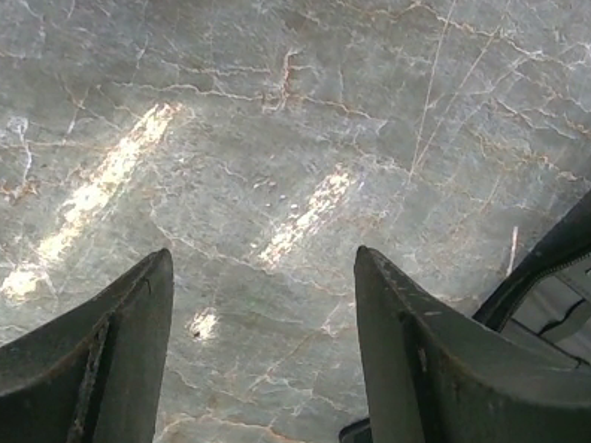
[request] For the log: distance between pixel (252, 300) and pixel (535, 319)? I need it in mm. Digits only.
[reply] 159
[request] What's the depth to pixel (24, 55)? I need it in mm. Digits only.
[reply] 160
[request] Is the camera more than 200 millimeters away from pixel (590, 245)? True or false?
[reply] true
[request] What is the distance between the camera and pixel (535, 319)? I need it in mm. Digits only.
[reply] 311
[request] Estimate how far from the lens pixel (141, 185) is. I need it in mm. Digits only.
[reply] 195
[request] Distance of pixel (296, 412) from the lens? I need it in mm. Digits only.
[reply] 290
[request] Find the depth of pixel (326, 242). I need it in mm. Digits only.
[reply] 240
